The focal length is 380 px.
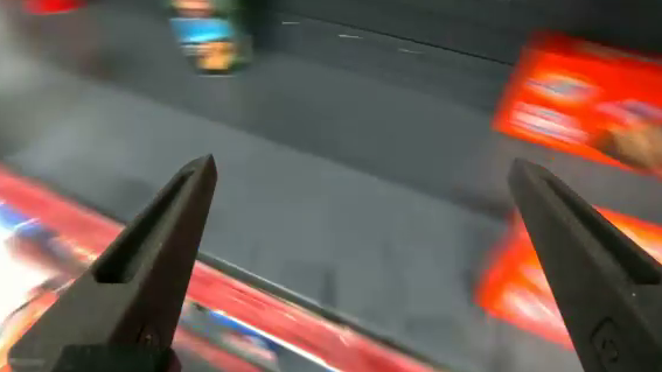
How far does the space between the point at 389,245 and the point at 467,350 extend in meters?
0.10

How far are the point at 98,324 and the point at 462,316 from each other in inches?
10.45

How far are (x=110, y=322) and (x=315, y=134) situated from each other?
0.33 meters

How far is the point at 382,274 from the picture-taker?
30.0 centimetres

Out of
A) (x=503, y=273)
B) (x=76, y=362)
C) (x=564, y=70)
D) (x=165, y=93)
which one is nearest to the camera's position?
(x=76, y=362)

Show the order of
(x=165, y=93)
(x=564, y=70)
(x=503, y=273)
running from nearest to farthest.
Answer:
(x=503, y=273) < (x=564, y=70) < (x=165, y=93)

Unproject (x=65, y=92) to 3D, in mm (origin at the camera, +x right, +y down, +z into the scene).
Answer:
(-298, -105, 424)

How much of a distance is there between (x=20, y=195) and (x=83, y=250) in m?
0.10

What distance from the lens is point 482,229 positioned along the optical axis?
0.32 m

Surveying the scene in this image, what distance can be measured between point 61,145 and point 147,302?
0.39 metres

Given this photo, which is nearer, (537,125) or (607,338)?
(607,338)

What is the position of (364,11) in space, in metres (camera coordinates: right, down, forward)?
(0.043, -0.221, 0.469)

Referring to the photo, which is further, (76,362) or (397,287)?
(397,287)

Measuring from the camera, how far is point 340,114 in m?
0.40

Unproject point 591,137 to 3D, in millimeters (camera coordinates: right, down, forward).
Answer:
(248, -47, 351)

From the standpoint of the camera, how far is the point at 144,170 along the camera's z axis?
0.36m

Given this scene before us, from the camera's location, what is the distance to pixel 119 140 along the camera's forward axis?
381 mm

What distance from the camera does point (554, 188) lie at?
4.03 inches

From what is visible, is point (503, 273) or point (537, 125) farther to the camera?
point (537, 125)

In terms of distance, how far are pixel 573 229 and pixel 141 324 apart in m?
0.10

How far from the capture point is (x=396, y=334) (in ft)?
0.90

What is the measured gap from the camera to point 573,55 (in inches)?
12.65

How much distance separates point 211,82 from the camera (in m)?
0.43
